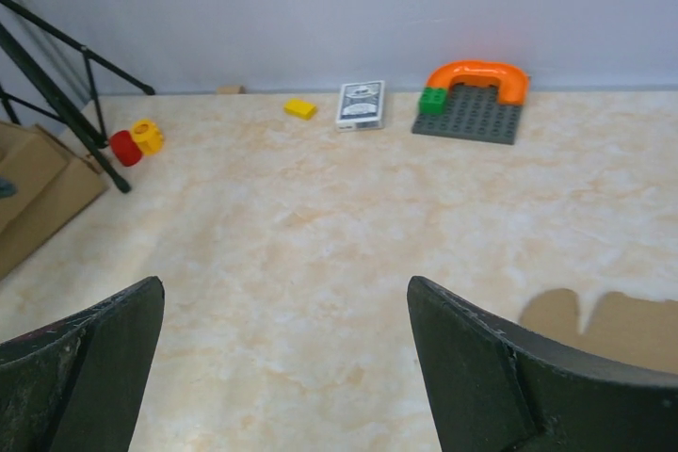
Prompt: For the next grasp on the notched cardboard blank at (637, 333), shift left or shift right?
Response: right

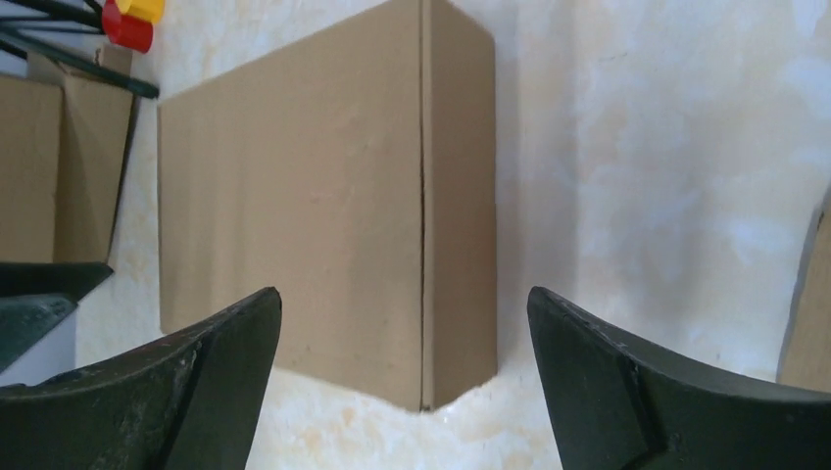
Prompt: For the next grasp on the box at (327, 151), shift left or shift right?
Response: left

